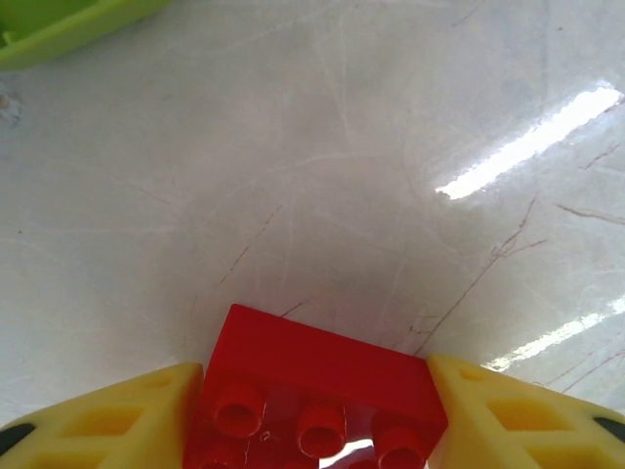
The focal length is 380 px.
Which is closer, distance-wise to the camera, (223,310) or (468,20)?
(468,20)

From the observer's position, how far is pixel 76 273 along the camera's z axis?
0.087m

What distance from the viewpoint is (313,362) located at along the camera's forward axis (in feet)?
0.258

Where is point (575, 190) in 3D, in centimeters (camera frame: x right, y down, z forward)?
(5.2, -0.9, 7.4)

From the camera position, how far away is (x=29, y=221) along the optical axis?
0.271ft

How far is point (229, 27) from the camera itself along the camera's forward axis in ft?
0.218

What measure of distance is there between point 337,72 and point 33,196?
68 mm

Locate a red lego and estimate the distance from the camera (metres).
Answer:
[322,376], 0.076 metres

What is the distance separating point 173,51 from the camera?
0.224 ft

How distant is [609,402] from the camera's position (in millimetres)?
92

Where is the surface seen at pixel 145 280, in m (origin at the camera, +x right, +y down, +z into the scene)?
(-0.037, 0.010, 0.087)

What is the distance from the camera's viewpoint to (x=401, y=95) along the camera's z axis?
6.9 centimetres

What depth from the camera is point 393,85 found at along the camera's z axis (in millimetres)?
68

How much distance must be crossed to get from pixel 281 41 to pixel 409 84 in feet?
0.078

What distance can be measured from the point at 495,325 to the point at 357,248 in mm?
37

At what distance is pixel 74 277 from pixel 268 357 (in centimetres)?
4.9

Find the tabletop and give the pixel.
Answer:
(342,176)
